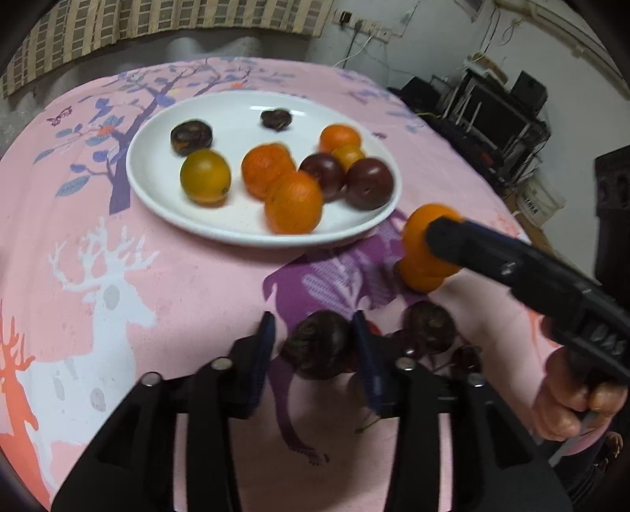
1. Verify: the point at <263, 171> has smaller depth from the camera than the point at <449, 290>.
yep
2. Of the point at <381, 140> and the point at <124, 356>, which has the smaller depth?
the point at <124, 356>
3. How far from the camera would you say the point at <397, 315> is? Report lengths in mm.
167 mm
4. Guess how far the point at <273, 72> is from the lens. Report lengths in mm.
425 mm
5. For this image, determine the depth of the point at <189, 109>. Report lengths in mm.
209 mm
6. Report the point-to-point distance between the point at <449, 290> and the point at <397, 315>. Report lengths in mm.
69 mm
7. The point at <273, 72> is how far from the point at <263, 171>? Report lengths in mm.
451 mm
